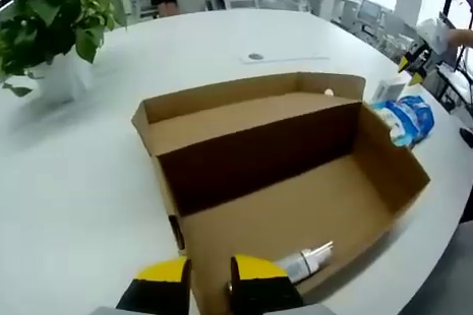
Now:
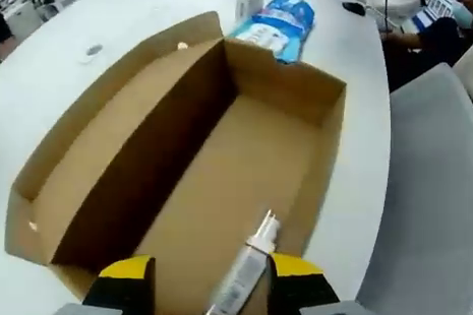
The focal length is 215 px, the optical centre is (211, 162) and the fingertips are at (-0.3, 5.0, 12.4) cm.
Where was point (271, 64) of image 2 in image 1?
[385, 139]
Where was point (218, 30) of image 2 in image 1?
[360, 94]
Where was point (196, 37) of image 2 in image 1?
[342, 91]
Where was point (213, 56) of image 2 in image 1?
[348, 109]
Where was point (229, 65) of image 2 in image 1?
[355, 125]
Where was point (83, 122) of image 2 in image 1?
[226, 100]
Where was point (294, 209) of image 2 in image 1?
[347, 252]
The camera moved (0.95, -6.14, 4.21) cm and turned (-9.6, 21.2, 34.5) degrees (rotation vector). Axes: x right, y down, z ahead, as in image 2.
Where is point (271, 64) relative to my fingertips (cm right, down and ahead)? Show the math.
In image 1: (385, 139)
Lens distortion: too large to triangulate
Depth by eye ≈ 22.2 cm
Right of the camera ≈ 6.8 cm
Down from the camera ≈ -11.3 cm
Offset = (right, down, depth) - fingertips = (6.8, -11.3, 22.2) - (-0.3, 5.0, 12.4) = (7.1, -16.3, 9.8) cm
Between the fingers? no
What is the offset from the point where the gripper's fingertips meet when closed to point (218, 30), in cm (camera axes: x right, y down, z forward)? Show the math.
In image 1: (360, 94)
Lens distortion: too large to triangulate
Depth by eye ≈ 22.6 cm
Right of the camera ≈ 0.8 cm
Down from the camera ≈ -16.0 cm
Offset = (right, down, depth) - fingertips = (0.8, -16.0, 22.6) - (-0.3, 5.0, 12.4) = (1.1, -21.0, 10.2) cm
Between the fingers? no
